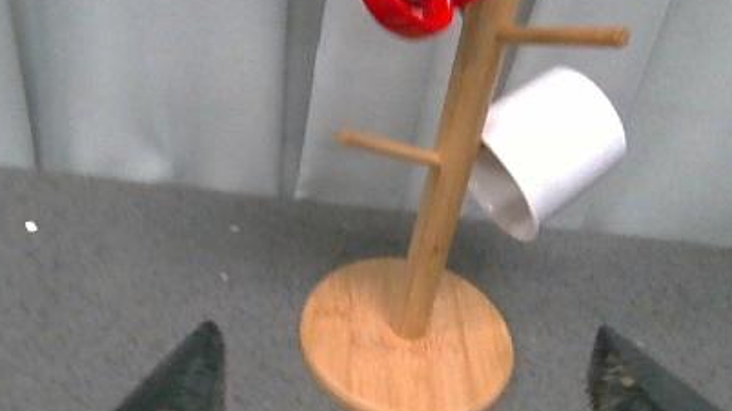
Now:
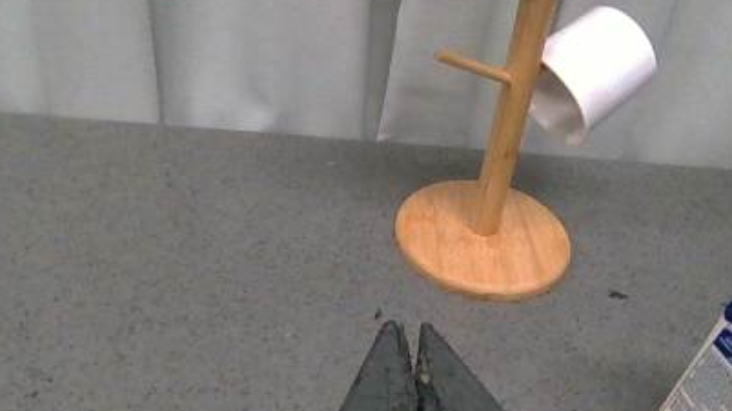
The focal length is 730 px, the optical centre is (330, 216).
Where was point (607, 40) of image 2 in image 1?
[563, 120]
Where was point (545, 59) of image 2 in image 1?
[485, 136]
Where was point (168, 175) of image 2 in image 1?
[29, 240]
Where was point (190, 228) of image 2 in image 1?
[42, 318]
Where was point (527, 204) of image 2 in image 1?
[464, 294]
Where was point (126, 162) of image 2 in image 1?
out of view
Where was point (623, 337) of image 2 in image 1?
out of view
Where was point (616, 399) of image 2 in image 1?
out of view
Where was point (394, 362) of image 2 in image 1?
on the gripper
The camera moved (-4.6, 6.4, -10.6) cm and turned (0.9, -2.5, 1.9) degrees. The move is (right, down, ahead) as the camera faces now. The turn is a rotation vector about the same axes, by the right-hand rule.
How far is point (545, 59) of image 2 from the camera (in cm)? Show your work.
In image 1: (485, 136)
Lens distortion: small
Corrected for the turn = (485, 136) rotated by (-0.9, 2.5, -1.9) degrees = (516, 141)
Parallax in y = 141 - 59 = 82 px
Pixels from centre = 141 - 216 = -75 px
Depth = (focal length * move down - pixels from centre * move ahead) / parallax = (730 * 6.4 - (-75) * (-10.6)) / 82 = (4672 - 795) / 82 = 3877 / 82 = 47.3 cm
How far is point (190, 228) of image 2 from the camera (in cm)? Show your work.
In image 1: (42, 318)
Lens distortion: small
Corrected for the turn = (42, 318) rotated by (-0.9, 2.5, -1.9) degrees = (81, 337)
Parallax in x = 81 - 190 = -109 px
Pixels from centre = 81 - 330 = -249 px
Depth = (focal length * move right - pixels from centre * move ahead) / parallax = (730 * (-4.6) - (-249) * (-10.6)) / (-109) = (-3358 - 2639.4) / (-109) = -5997.4 / (-109) = 55.0 cm
